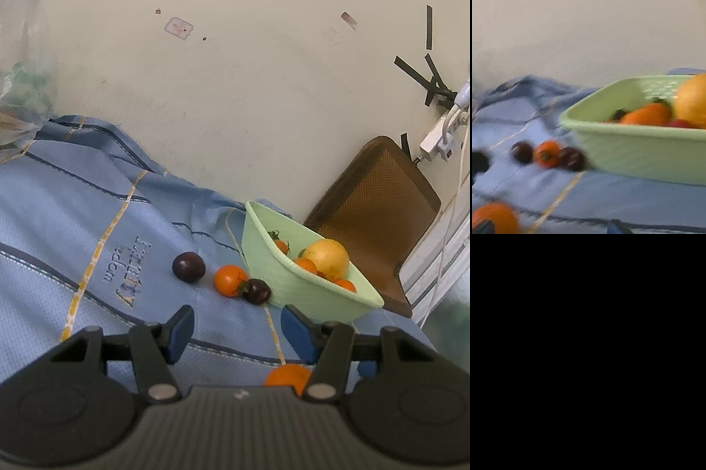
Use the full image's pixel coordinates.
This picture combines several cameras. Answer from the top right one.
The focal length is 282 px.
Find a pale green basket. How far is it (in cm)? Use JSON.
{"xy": [651, 154], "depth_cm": 21.2}
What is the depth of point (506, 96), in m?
0.532
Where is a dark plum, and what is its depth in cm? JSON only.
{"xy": [521, 152], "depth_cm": 31.0}
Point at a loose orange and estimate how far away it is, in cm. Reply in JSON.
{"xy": [507, 226], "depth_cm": 19.1}
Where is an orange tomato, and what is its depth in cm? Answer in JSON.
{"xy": [547, 153], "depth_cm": 28.5}
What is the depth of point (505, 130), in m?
0.432
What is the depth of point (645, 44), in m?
0.387
